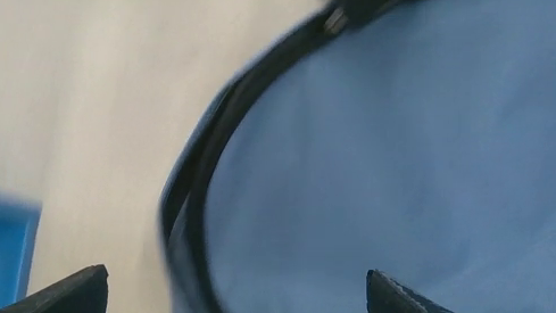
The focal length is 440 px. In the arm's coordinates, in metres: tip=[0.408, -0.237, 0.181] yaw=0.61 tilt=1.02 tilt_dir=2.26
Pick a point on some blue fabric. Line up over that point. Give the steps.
Blue fabric: at (436, 151)
Where the gripper would land: (271, 285)
Gap right in the picture ≈ 0.106 m
Gap up in the picture ≈ 0.083 m
Picture right, in the arm's axes = (cos(yaw), sin(yaw)) = (cos(0.61), sin(0.61)) = (0.820, 0.573)
Picture up, in the arm's axes = (-sin(yaw), cos(yaw)) = (-0.573, 0.820)
Move = gap right × picture right + gap up × picture up = 0.106 × (0.820, 0.573) + 0.083 × (-0.573, 0.820) = (0.039, 0.129) m
Goal = tip + move = (0.408, -0.237) + (0.039, 0.129) = (0.447, -0.108) m
Length of the move = √(0.039² + 0.129²) = 0.135 m
Lined up to begin with (within 0.02 m)? 0.135 ≥ 0.02, so no
